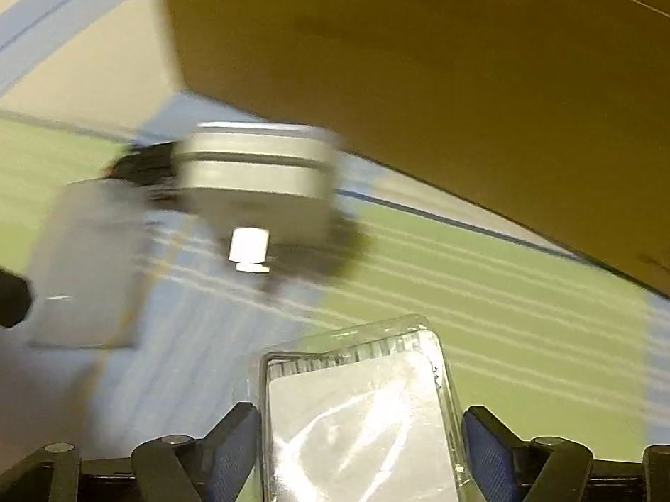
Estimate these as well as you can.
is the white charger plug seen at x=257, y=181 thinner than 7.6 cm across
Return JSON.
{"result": true}

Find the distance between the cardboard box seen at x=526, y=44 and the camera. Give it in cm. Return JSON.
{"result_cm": 17.7}

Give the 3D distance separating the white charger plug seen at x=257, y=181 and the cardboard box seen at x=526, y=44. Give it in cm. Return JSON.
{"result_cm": 11.3}

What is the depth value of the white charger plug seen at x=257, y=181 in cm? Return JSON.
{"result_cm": 19.0}

